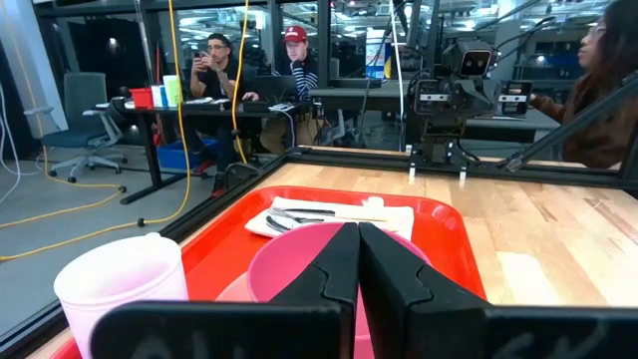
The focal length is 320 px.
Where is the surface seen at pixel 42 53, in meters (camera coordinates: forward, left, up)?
(4.465, 3.912, 1.812)

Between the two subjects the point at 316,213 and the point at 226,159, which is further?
the point at 226,159

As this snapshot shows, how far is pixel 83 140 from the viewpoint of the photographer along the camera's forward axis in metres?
3.433

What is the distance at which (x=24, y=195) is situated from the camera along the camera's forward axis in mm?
3203

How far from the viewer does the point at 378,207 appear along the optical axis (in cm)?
53.7

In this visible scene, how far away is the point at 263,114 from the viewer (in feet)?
7.396

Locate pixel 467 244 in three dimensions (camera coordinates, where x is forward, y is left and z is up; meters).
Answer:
(0.421, -0.190, -0.081)

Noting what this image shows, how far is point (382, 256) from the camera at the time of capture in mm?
80

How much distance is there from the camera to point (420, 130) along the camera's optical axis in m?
0.719

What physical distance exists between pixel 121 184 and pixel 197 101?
1.623 m

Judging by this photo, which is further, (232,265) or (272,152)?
(272,152)

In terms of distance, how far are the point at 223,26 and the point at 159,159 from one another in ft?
5.604

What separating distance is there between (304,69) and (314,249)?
265.3 cm

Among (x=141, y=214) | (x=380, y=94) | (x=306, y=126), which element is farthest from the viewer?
(x=141, y=214)

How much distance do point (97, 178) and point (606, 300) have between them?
4.444 metres

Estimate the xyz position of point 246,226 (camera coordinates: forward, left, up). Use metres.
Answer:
(0.480, 0.112, -0.065)

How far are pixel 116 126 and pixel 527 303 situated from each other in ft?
13.313

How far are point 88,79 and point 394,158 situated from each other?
397.4 centimetres

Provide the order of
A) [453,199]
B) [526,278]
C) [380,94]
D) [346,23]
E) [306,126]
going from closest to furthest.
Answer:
[526,278] < [453,199] < [380,94] < [306,126] < [346,23]

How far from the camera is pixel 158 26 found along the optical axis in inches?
151.12

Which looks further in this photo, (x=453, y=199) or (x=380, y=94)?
(x=380, y=94)

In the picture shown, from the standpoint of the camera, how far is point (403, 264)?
0.074 m

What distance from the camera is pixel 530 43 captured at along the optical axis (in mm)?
3102
